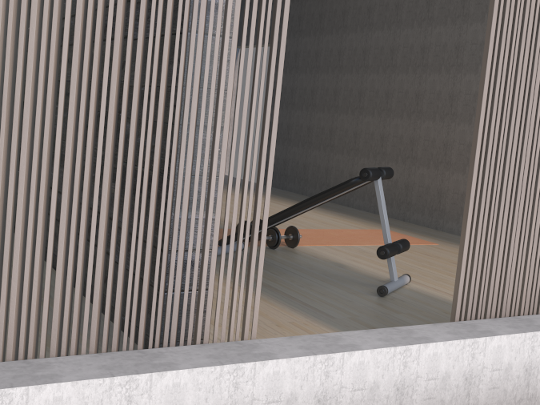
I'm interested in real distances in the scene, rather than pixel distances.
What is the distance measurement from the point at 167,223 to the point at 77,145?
0.37 meters

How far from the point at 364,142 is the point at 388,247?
4315 mm

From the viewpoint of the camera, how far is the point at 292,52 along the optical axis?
981cm

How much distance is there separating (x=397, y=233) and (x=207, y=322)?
482 cm

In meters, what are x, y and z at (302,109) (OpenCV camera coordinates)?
(0.44, -1.26, 9.56)

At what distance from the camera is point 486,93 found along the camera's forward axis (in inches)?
109

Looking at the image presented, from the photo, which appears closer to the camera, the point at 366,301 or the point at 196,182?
the point at 196,182

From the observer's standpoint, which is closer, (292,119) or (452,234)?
(452,234)

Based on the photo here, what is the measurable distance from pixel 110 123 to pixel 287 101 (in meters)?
8.00

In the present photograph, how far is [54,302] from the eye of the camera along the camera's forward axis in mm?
2014

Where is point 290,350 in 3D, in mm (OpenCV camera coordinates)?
(66, 471, 2289)

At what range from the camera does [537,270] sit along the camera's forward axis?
310 centimetres

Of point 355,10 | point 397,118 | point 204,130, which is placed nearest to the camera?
point 204,130

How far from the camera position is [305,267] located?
4861 millimetres

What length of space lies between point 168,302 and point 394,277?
248cm

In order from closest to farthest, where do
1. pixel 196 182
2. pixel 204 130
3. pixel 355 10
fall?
1. pixel 196 182
2. pixel 204 130
3. pixel 355 10

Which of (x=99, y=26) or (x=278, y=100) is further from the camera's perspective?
(x=278, y=100)

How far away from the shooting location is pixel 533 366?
285 centimetres

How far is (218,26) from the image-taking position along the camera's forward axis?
214 cm

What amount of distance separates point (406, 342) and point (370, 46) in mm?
6364

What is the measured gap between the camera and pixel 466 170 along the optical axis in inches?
279

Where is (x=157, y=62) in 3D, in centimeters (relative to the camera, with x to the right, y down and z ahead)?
(-33, -41, 205)

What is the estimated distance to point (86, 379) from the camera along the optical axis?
1.88 meters
